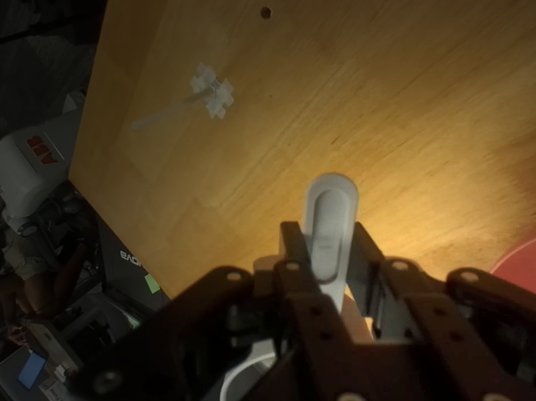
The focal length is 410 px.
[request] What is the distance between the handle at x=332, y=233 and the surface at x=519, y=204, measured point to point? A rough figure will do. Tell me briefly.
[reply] Somewhere around 7 inches.
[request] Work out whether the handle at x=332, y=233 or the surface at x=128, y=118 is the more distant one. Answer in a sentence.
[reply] The more distant is the surface at x=128, y=118.
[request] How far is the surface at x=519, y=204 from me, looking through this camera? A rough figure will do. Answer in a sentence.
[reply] The camera is 11 inches from the surface at x=519, y=204.
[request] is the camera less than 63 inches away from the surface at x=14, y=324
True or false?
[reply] false
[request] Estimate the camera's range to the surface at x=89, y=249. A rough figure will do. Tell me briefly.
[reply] About 98 inches from the camera.
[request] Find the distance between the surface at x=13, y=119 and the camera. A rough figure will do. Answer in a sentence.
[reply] The camera is 107 inches from the surface at x=13, y=119.
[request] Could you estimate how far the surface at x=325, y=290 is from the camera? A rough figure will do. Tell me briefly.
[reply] 6 inches.
